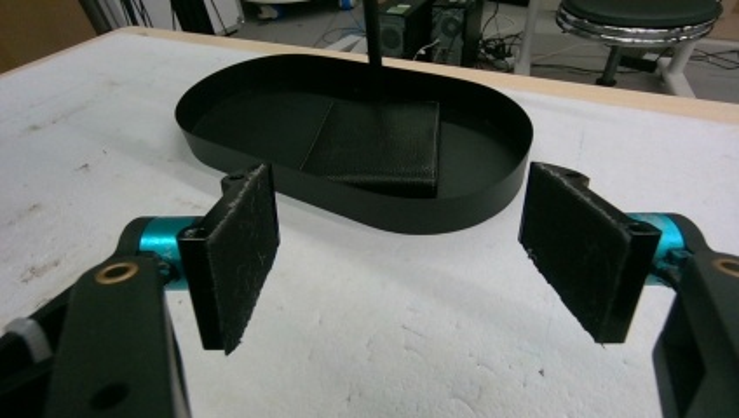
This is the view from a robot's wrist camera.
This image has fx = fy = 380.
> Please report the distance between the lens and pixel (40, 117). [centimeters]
39.5 centimeters.
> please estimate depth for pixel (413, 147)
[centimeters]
27.1 centimeters.
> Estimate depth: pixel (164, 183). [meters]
0.291 meters.
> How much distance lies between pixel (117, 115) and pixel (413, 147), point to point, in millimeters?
313 millimeters.
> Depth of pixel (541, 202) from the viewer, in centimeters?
10.4 centimeters.
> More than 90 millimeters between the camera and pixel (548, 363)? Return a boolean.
True
